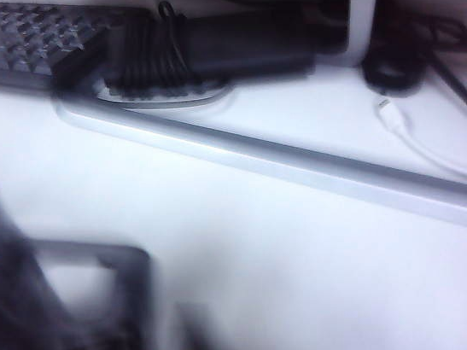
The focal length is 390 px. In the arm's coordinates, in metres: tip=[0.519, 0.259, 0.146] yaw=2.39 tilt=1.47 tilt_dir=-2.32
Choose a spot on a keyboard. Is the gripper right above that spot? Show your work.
Keyboard: pixel (24, 45)
Spot straight below the gripper: below the image
Gap right in the image: about -0.132 m
Gap up in the image: about 0.238 m
Image right, in the arm's axes = (cos(yaw), sin(yaw)) = (cos(2.39), sin(2.39)) = (-0.731, 0.683)
Image up, in the arm's axes = (-sin(yaw), cos(yaw)) = (-0.683, -0.731)
Move = gap right * image right + gap up * image up = -0.132 * (-0.731, 0.683) + 0.238 * (-0.683, -0.731) = (-0.066, -0.264) m
New position = tip + move = (0.519, 0.259) + (-0.066, -0.264) = (0.453, -0.005) m
Length of the move = sqrt((-0.066)^2 + (-0.264)^2) = 0.272 m
Lined up (within 0.02 m)? 0.272 >= 0.02, so no
